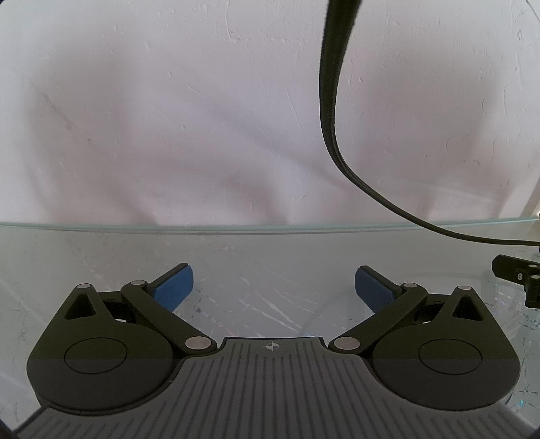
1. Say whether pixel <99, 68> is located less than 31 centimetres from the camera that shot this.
yep
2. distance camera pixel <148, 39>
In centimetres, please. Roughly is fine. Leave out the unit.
15
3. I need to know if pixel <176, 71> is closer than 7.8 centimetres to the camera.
nope
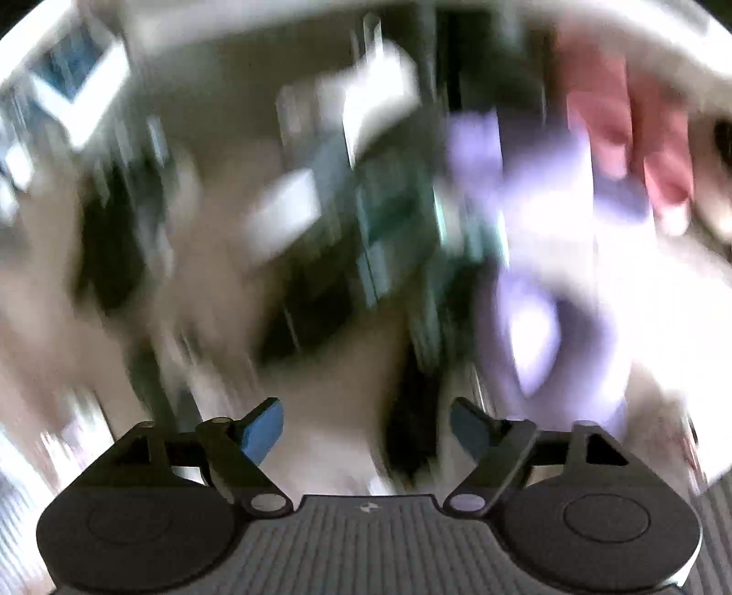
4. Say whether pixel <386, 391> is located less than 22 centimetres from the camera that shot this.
nope
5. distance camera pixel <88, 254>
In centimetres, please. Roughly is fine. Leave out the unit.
27
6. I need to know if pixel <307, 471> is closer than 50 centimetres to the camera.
yep
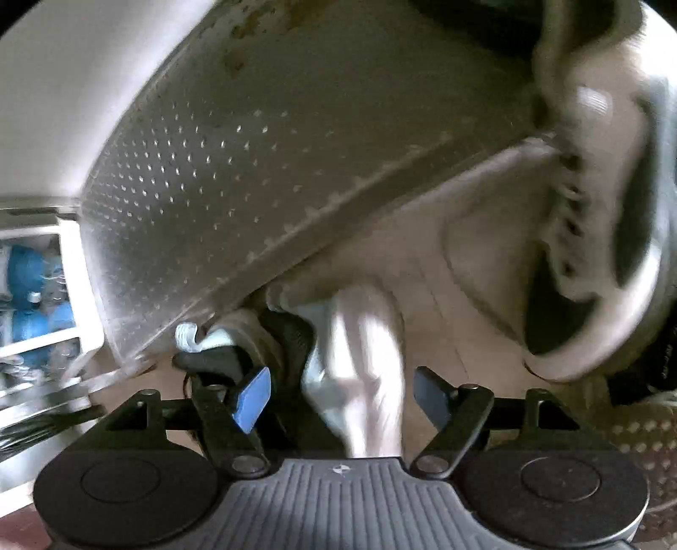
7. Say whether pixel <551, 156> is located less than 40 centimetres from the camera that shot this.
yep
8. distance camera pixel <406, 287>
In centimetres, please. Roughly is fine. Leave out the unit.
24
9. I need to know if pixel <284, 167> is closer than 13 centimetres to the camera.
nope
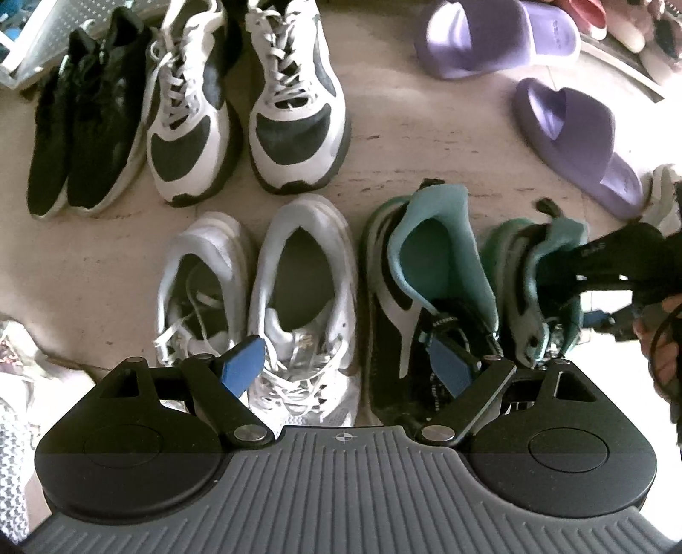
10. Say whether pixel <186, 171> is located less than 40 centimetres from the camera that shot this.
yep
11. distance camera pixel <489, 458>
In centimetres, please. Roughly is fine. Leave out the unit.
5
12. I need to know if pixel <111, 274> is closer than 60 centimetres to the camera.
yep
